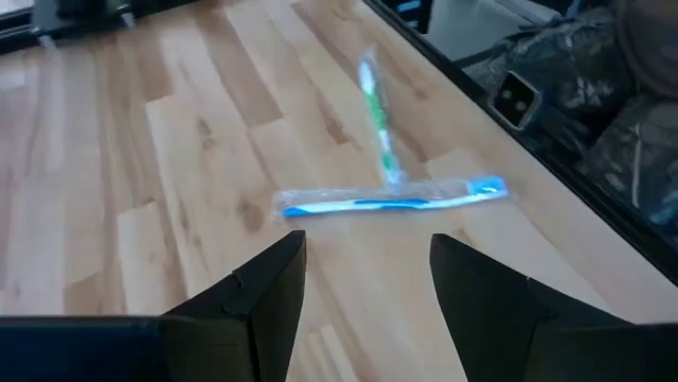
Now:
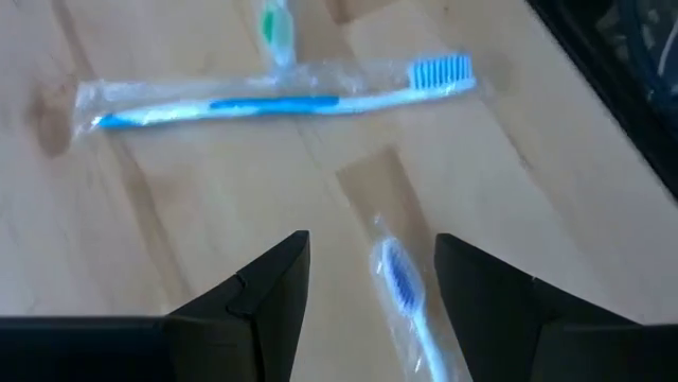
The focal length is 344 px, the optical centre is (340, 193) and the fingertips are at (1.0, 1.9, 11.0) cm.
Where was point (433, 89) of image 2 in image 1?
[482, 196]
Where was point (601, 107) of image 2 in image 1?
[594, 214]
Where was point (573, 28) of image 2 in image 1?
[563, 168]
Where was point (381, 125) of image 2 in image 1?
[454, 216]
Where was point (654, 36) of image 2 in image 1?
[622, 182]
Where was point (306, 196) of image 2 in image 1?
[415, 258]
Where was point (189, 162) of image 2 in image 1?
[340, 237]
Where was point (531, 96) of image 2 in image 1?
[543, 202]
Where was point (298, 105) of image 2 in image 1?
[405, 203]
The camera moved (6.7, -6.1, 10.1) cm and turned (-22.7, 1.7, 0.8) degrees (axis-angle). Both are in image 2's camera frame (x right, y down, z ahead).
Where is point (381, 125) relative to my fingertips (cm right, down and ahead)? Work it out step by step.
Match in image 1: (454, 216)
Lens distortion: small
With the camera's turn undone = (454, 216) rotated by (22.7, -1.7, -0.8) degrees = (448, 74)
Shift in x = 448 − 381 = 67 px
Pixels from centre = 448 − 340 = 108 px
Depth = (focal length × move right − pixels from centre × move ahead) ÷ shift = (344 × 6.7 − 108 × 10.1) ÷ 67 = (2304.8 − 1090.8) ÷ 67 = 1214 ÷ 67 = 18.1 cm
Right of the camera = (x − centre x) × depth ÷ focal length = (381 − 340) × 18.1 ÷ 344 = 2.2 cm
Down from the camera = (y − centre y) × depth ÷ focal length = (125 − 193) × 18.1 ÷ 344 = -3.6 cm
From the fingertips = (right, down, depth) − fingertips = (2.2, -3.6, 18.1) − (1.0, 1.9, 11.0) = (1.2, -5.5, 7.1) cm
If I closed now, would that point be between the fingertips? no
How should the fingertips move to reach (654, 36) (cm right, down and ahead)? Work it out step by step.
Match in image 1: (622, 182)
Lens distortion: too large to triangulate
Depth by eye ≈ 17.1 cm
Right of the camera ≈ 15.8 cm
Down from the camera ≈ -7.9 cm
From the fingertips = (right, down, depth) − fingertips = (15.8, -7.9, 17.1) − (1.0, 1.9, 11.0) = (14.8, -9.8, 6.1) cm
If I closed now, would that point be between the fingertips? no
